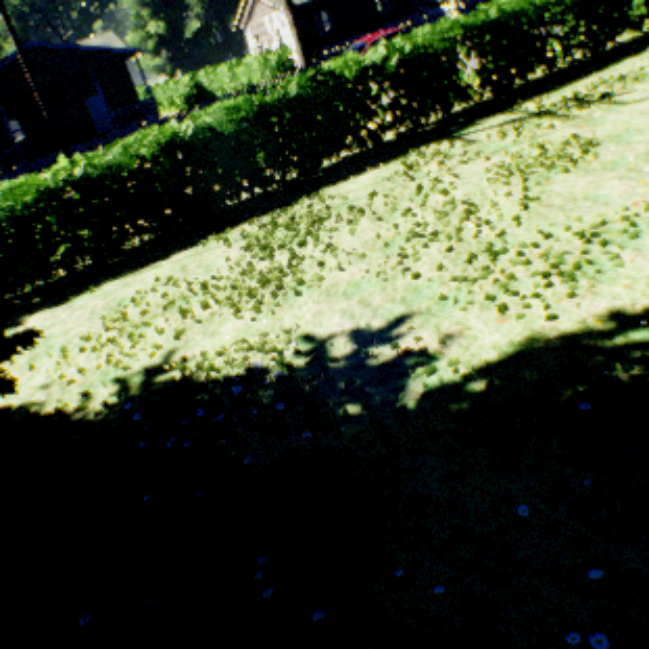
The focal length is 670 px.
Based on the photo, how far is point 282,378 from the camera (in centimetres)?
641

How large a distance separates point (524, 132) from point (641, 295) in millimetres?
6838

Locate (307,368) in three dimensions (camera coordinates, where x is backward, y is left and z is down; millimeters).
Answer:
(-6505, 174, 392)

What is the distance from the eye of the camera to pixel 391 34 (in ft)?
89.0

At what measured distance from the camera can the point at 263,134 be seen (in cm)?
1307

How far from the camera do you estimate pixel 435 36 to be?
13998 mm

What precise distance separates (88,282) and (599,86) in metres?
10.7

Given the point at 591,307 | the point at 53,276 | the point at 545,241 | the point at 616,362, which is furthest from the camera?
the point at 53,276

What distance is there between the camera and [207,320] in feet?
27.4

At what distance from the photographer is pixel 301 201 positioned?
12.2 metres

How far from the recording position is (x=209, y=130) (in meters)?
12.8

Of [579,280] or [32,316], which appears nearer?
[579,280]

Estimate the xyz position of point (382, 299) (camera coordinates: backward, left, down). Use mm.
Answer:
(-7374, -626, -305)

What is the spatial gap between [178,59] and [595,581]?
78.9 meters

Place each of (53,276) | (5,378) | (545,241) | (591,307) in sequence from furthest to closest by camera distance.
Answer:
1. (53,276)
2. (545,241)
3. (591,307)
4. (5,378)

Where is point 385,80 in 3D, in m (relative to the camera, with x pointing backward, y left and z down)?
(-13.90, -1.28, -5.27)

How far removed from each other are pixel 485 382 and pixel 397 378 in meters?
0.84

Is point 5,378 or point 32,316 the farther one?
point 32,316

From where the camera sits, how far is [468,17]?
15.1 m

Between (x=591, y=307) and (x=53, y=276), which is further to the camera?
(x=53, y=276)

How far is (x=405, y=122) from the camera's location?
14.3 metres

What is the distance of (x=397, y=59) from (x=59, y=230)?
25.6 feet

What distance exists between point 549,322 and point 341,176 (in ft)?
26.6
